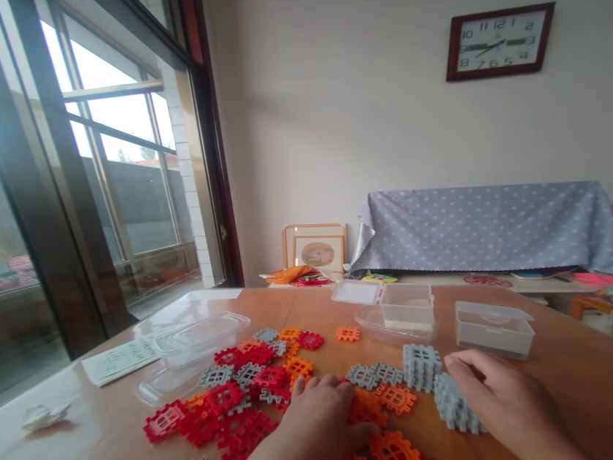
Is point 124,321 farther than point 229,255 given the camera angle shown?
No

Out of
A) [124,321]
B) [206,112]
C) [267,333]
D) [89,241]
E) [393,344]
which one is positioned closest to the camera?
[393,344]

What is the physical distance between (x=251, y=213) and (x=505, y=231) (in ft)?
5.849

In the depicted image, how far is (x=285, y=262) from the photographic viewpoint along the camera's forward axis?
1886mm

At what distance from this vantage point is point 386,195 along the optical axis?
4.808ft

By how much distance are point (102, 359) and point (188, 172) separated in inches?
56.76

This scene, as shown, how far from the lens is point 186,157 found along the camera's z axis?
5.099 ft

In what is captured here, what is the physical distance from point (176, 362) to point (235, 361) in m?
0.123

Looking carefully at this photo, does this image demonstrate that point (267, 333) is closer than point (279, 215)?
Yes

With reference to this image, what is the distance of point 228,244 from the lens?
1647 millimetres

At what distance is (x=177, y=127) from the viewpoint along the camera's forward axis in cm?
151.0

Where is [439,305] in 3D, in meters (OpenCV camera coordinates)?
(0.395, 0.300, 0.675)

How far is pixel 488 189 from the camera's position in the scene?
1.415 metres

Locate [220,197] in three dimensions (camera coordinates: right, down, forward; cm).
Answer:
(-56.8, -28.1, 156.5)

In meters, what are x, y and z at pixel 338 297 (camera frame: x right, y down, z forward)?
(0.076, 0.211, 0.536)

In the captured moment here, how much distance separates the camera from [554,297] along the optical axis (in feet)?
5.374

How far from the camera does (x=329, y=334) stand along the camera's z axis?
0.566m

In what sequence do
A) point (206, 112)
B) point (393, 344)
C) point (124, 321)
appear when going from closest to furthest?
point (393, 344), point (124, 321), point (206, 112)

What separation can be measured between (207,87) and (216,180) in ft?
2.139

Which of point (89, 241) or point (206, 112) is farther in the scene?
point (206, 112)

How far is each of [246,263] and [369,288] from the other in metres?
1.580

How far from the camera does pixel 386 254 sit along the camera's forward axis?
1545mm

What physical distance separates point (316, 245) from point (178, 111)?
1457 mm
